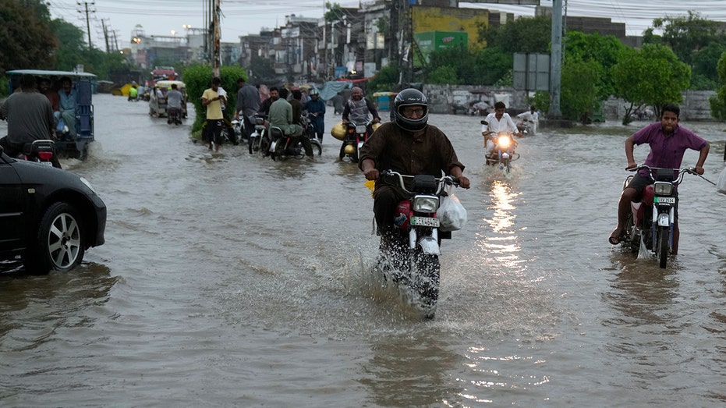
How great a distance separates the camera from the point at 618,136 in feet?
128

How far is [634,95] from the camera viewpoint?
177 ft

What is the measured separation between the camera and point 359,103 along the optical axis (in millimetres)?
20438

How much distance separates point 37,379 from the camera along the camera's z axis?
5.27m

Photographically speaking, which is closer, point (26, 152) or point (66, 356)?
point (66, 356)

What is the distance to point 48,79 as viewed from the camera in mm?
19531

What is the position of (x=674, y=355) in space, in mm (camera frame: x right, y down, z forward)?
(1874, 911, 5996)

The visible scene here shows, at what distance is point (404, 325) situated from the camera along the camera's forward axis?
6555mm

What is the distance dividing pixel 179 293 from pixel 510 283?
8.76 ft

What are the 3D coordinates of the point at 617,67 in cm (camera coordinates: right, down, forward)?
(1399, -748, 5459)

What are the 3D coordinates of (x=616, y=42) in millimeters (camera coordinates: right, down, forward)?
(17027, -10845, 66875)

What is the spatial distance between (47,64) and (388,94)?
21999 millimetres

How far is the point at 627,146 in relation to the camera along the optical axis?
969 cm

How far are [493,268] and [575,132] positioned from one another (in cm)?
3394

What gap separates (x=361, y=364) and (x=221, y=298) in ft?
6.74

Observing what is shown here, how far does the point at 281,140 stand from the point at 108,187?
6.24m

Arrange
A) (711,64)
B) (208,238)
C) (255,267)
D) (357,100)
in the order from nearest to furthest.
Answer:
(255,267)
(208,238)
(357,100)
(711,64)

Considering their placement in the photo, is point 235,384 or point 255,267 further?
point 255,267

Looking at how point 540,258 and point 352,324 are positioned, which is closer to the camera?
point 352,324

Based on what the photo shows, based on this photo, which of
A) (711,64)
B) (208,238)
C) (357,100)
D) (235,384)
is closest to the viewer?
(235,384)

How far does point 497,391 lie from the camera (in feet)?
17.0

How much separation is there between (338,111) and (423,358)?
2080 inches

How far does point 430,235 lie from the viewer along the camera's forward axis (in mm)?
6770
